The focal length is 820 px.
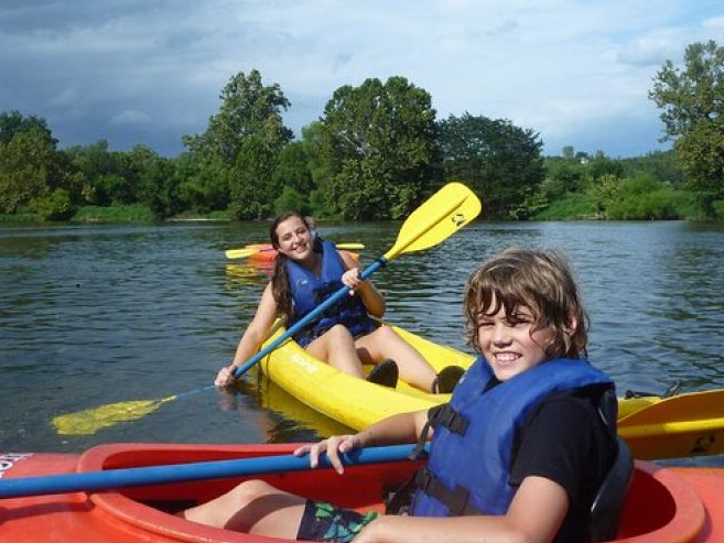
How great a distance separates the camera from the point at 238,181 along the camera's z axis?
47.3 m

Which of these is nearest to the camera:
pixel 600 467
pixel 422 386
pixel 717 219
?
pixel 600 467

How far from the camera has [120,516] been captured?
6.73ft

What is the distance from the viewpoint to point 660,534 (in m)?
1.89

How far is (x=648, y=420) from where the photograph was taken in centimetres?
315

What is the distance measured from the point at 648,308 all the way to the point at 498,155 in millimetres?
39289

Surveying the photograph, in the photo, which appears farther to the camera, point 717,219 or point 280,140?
point 280,140

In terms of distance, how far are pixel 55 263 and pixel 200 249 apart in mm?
4504

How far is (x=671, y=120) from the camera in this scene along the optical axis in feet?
125

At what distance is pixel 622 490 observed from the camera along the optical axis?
70.4 inches

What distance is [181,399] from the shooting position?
5.19 metres

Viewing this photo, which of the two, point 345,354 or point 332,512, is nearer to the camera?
point 332,512

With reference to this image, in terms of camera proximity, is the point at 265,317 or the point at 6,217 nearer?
the point at 265,317

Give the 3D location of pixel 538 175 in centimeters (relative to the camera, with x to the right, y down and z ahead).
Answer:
(991, -539, 4595)

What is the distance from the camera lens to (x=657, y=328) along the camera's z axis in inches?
293

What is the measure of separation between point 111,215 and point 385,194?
18.0m

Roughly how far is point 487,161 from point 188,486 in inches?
1769

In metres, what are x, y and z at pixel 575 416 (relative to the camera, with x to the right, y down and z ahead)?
(0.44, 0.30, 1.70)

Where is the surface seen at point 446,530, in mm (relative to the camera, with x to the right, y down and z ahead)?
(179, 547, 1744)

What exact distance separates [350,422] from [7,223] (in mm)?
46202

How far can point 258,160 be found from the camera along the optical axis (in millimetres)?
48013

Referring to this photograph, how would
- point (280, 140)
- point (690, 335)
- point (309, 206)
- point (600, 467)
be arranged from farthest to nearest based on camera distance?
point (280, 140) > point (309, 206) > point (690, 335) > point (600, 467)

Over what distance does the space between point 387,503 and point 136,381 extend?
3.77 m
